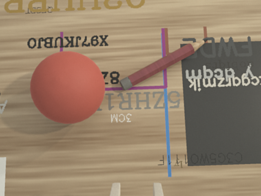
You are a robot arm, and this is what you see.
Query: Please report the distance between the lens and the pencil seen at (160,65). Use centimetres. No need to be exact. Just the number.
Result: 24
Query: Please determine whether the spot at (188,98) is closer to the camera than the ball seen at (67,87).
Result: No.
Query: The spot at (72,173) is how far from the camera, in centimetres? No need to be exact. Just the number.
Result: 24
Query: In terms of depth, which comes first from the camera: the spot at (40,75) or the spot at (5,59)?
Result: spot at (40,75)
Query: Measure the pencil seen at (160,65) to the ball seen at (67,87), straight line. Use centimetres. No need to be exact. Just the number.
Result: 9
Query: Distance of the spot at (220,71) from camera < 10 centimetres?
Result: No.
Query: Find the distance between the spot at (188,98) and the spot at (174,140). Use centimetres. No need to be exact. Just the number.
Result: 4
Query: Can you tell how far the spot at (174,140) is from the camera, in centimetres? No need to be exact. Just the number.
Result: 24
